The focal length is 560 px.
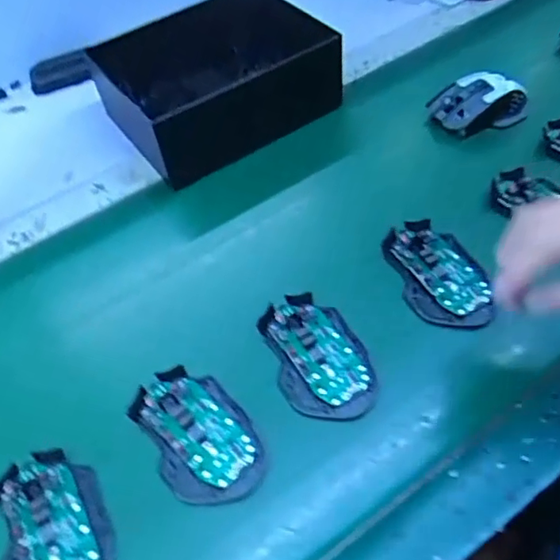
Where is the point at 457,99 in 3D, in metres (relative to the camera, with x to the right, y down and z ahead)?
(0.190, -0.193, 0.598)

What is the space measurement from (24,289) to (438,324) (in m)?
0.396

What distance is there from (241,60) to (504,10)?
0.363 meters

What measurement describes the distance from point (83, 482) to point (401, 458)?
0.767 feet

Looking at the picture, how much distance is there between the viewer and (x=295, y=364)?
17.55 inches

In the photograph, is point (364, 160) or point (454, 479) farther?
point (364, 160)

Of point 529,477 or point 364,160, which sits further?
point 364,160

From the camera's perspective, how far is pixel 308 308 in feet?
1.553

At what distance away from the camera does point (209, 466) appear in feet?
1.318

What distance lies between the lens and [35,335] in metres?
0.557

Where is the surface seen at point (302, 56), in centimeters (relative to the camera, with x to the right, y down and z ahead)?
(2.3, -22.7, 56.9)

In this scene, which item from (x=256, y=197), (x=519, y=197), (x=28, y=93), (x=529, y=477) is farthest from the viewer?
(x=28, y=93)

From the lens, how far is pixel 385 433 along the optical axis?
1.367 ft

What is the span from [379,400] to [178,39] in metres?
0.499

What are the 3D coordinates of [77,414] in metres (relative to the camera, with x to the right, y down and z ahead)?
(-0.211, 0.140, 0.579)

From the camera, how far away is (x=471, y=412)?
428 millimetres

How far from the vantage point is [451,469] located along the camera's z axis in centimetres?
39.5

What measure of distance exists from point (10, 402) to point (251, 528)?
305 millimetres

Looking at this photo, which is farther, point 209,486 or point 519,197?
point 519,197

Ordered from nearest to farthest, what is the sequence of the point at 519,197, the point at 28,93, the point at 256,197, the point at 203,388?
the point at 203,388
the point at 519,197
the point at 256,197
the point at 28,93

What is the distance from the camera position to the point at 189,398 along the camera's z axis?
434 mm

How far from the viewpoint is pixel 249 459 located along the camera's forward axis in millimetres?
404

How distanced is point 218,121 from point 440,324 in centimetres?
29.6
